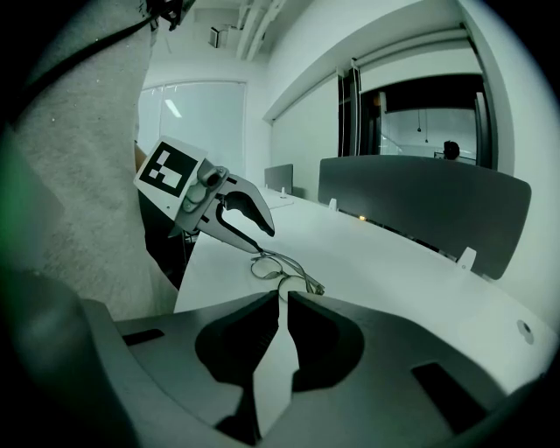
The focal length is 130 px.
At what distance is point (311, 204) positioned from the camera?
0.786m

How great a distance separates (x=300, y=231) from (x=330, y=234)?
9.3 centimetres

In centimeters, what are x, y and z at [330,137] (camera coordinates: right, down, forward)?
(35.8, -64.8, 85.4)

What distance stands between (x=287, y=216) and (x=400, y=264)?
0.430 meters

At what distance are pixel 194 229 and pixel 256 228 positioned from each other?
10.84 inches

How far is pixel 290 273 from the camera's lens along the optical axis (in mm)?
234

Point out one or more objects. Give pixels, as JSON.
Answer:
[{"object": "glasses", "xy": [281, 266]}]

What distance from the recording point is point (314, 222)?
0.492 meters

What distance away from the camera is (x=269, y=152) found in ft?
6.163

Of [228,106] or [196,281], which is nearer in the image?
[196,281]

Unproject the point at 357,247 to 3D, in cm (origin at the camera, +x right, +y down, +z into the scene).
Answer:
(19.8, 6.0, 31.9)

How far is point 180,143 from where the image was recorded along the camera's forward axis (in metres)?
0.122

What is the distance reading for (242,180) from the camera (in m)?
0.195

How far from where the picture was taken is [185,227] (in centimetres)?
15.4

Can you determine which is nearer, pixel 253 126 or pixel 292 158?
pixel 292 158

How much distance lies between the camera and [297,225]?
1.526ft

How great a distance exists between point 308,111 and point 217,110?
138.1 cm

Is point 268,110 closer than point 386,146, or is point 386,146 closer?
point 386,146
